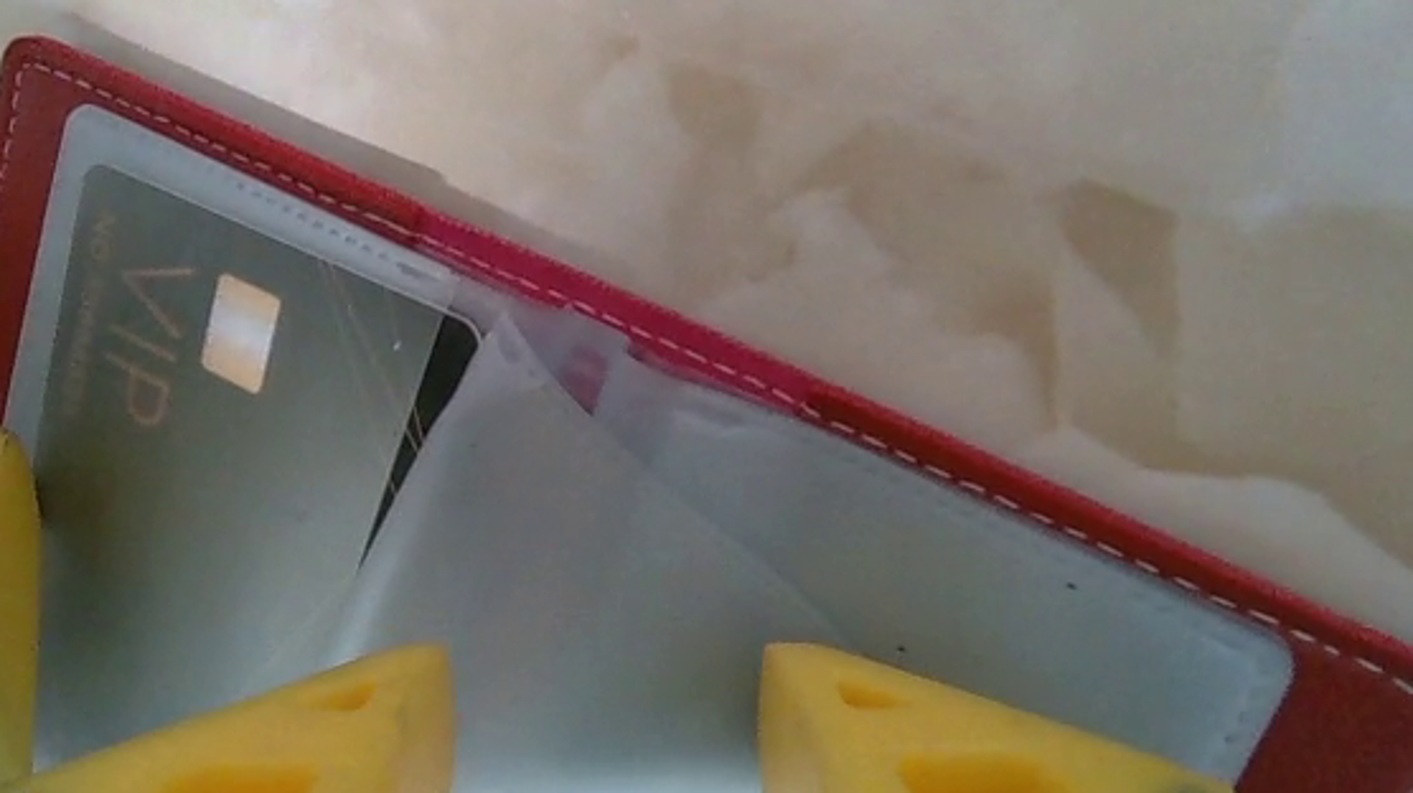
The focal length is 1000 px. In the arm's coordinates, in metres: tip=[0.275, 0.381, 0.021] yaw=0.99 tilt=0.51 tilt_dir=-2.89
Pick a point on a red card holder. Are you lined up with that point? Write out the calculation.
Red card holder: pixel (1325, 773)
Going straight down, the gripper lands at: (628, 666)
Gap right in the picture ≈ 0.060 m
Gap up in the picture ≈ -0.002 m
Picture right, in the arm's axes = (cos(yaw), sin(yaw)) = (cos(0.99), sin(0.99)) = (0.549, 0.836)
Picture up, in the arm's axes = (-sin(yaw), cos(yaw)) = (-0.836, 0.549)
Move = gap right × picture right + gap up × picture up = 0.060 × (0.549, 0.836) + (-0.002) × (-0.836, 0.549) = (0.035, 0.049) m
Target = tip + move = (0.275, 0.381) + (0.035, 0.049) = (0.310, 0.430) m
Length of the move = √(0.035² + 0.049²) = 0.060 m
Lined up (within 0.02 m)? 0.060 ≥ 0.02, so no
